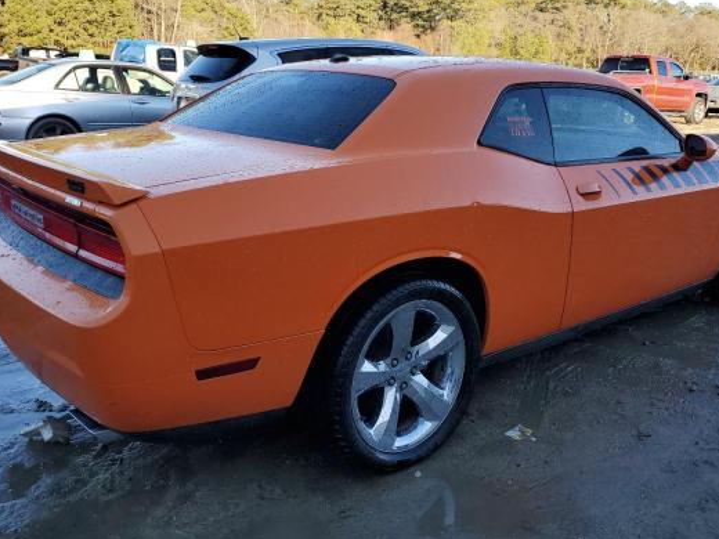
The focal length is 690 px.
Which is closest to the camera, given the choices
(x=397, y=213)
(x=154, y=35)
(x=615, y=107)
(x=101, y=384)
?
(x=101, y=384)

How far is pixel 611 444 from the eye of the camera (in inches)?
113

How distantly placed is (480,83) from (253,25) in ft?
144

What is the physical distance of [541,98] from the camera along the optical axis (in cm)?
307

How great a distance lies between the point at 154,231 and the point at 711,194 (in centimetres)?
311

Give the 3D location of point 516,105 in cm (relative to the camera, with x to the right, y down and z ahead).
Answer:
(68, -71, 296)

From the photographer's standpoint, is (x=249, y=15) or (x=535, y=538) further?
(x=249, y=15)

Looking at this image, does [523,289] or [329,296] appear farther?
[523,289]

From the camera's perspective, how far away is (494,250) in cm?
269

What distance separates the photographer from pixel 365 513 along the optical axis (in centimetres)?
241

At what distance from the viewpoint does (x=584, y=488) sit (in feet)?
8.40

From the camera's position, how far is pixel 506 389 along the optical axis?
3334mm

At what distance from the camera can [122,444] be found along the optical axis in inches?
110

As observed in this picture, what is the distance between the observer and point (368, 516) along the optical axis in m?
2.39

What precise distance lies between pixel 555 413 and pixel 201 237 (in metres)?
1.88

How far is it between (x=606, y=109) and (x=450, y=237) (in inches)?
57.6

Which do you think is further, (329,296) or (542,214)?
(542,214)

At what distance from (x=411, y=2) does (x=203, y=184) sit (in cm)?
5974

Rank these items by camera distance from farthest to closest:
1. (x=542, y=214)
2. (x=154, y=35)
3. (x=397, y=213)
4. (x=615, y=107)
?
(x=154, y=35)
(x=615, y=107)
(x=542, y=214)
(x=397, y=213)

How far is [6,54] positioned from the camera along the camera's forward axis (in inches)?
1470

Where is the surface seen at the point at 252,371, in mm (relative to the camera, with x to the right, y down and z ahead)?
(-332, 315, 2166)

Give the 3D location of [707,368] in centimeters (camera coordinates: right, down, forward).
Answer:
(182, 52, 360)

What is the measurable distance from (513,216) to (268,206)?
3.50ft
